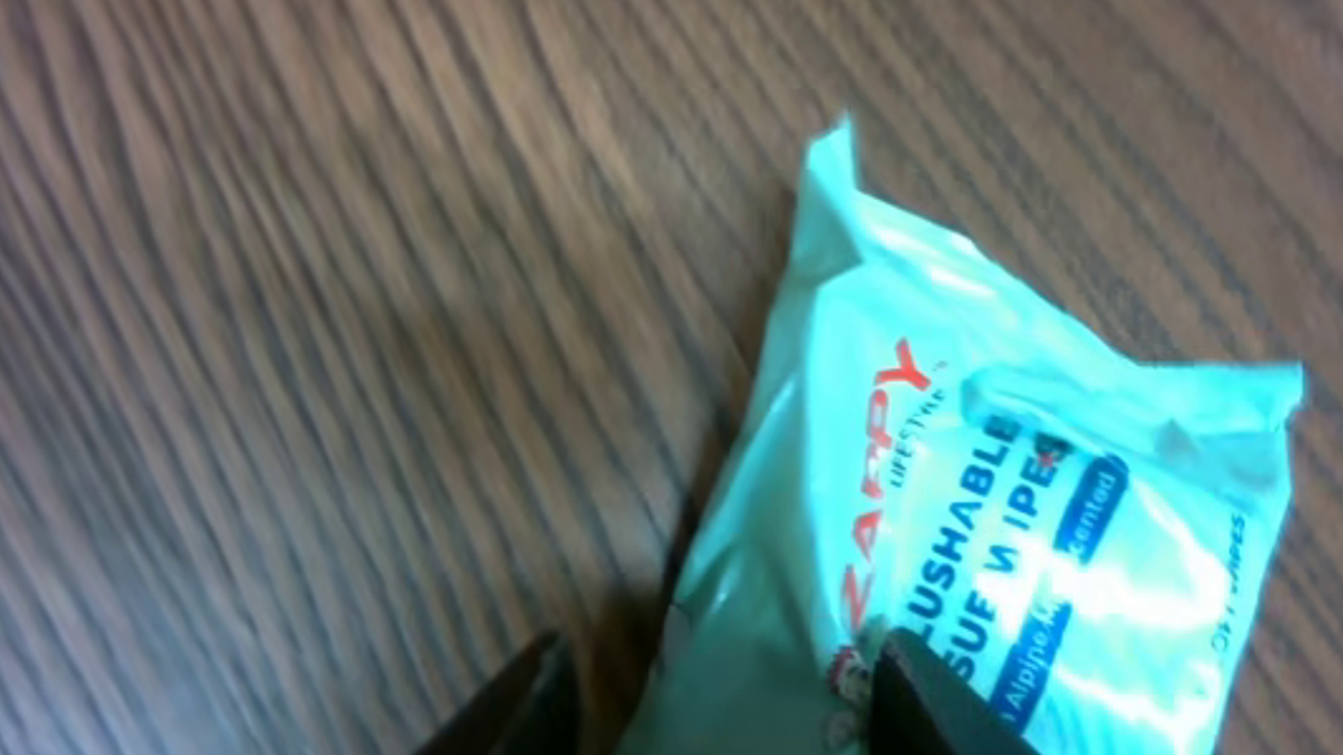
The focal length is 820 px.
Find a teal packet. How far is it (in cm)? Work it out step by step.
Position in the image: (1000, 491)
Edges: (721, 479), (1240, 652)
Apparent size = √((1240 − 721)² + (652 − 479)²) = 547 px
True size ≈ 6.2 cm
Depth = focal length × true size / apparent size = 820 × 6.2 / 547 = 9.3 cm
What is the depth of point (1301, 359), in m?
0.130
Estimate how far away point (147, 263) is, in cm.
10.2
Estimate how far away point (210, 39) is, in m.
0.105
